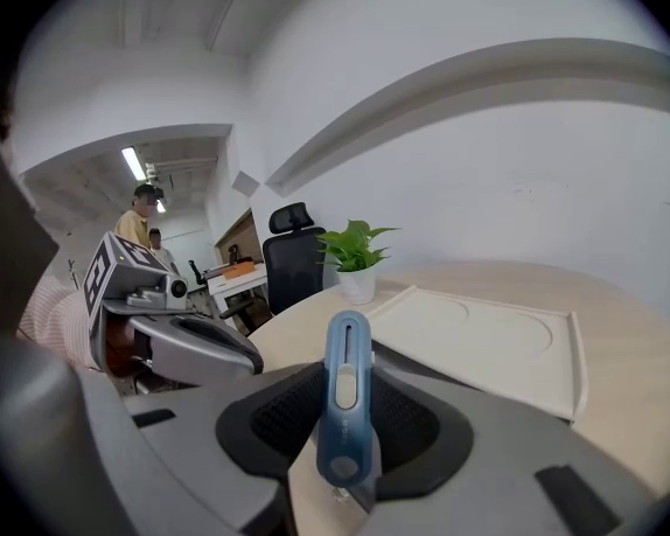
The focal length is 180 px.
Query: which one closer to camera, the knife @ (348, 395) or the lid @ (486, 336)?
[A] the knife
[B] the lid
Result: [A]
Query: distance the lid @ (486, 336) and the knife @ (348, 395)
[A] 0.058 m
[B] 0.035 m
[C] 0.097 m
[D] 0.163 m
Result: [D]
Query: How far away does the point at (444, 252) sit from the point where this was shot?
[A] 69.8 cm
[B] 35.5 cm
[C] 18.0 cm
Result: [A]
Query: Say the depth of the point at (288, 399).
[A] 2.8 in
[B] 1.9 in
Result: [A]
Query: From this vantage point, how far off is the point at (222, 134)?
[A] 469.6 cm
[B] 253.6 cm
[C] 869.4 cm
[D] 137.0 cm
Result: [D]
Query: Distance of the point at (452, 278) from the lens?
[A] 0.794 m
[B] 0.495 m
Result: [B]
